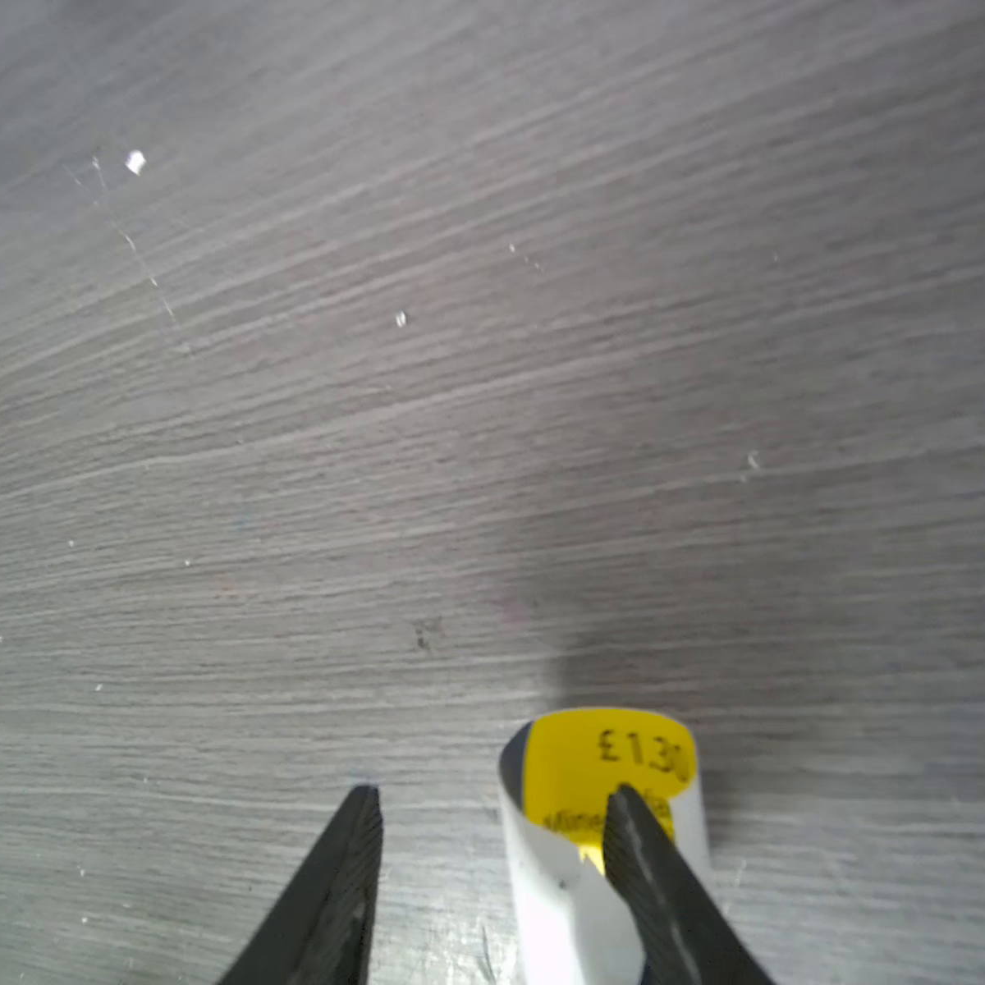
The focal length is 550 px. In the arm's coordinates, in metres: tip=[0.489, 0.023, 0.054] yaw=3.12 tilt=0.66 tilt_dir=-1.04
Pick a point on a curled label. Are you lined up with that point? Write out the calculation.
Curled label: at (593, 750)
Where the gripper would land if lowered straight down: (505, 811)
Offset right in the picture ≈ 0.014 m
Offset up in the picture ≈ 0.009 m
Picture right, in the arm's axes = (cos(yaw), sin(yaw)) = (cos(3.12), sin(3.12)) = (-1.000, 0.022)
Picture up, in the arm's axes = (-sin(yaw), cos(yaw)) = (-0.022, -1.000)
Move = offset right · picture right + offset up · picture up = 0.014 · (-1.000, 0.022) + 0.009 · (-0.022, -1.000) = (-0.014, -0.009) m
New position = tip + move = (0.489, 0.023) + (-0.014, -0.009) = (0.475, 0.014) m
Length of the move = √((-0.014)² + (-0.009)²) = 0.017 m
Lined up (within 0.02 m)? 0.017 < 0.02, so yes
